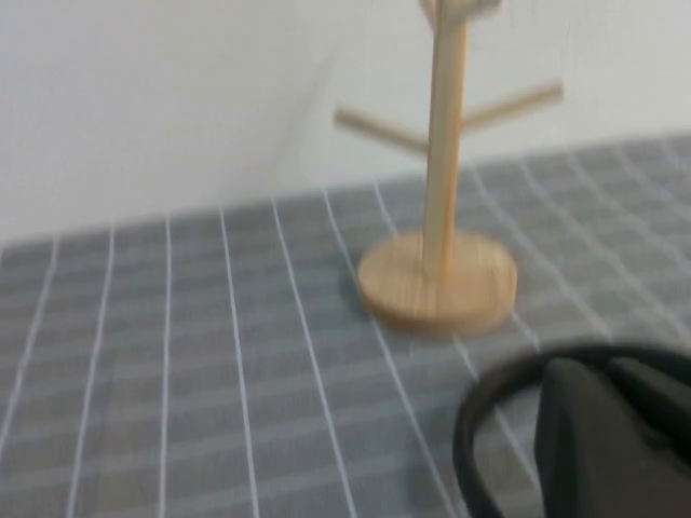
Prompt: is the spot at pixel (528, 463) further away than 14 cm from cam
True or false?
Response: true

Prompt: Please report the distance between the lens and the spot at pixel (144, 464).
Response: 31.1 cm from the camera.

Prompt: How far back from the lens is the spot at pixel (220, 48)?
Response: It's 47.6 cm away.

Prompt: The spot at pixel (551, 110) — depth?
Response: It's roughly 54.8 cm from the lens.

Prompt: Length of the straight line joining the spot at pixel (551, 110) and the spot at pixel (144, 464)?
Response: I get 42.2 cm.

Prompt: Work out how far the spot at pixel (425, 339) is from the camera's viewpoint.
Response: The depth is 37.1 cm.

